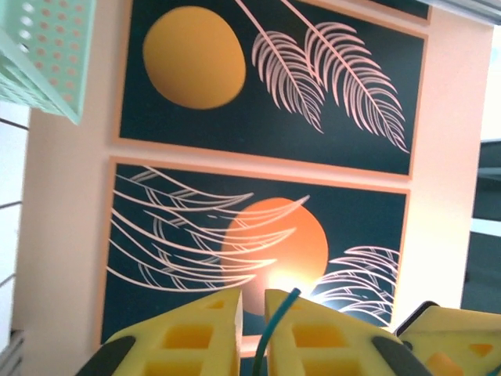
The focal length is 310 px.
how much the gripper must go left-right, up-down and front-back for touching the teal basket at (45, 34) in cm? left: 22.4 cm; up: 7.5 cm; forward: 30.3 cm
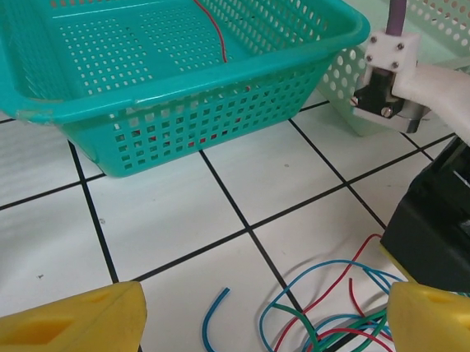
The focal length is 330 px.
how much the gripper must go left-right, up-down and front-back for touching the teal basket at (114, 62) in cm? left: 16.9 cm; up: 2.8 cm; forward: 31.4 cm
